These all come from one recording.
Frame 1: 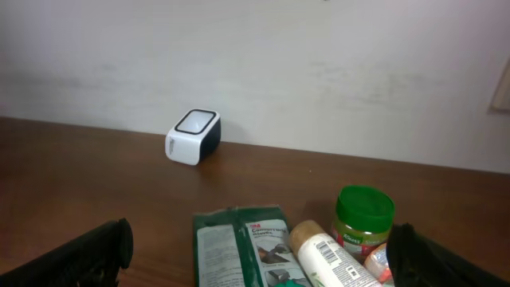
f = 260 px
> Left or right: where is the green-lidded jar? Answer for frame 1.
Right.
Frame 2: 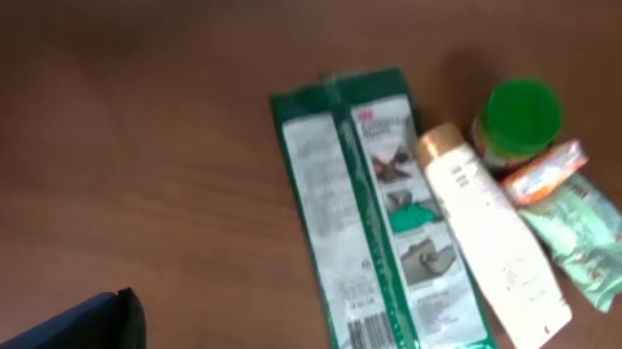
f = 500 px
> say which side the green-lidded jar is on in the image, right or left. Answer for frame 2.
Right.
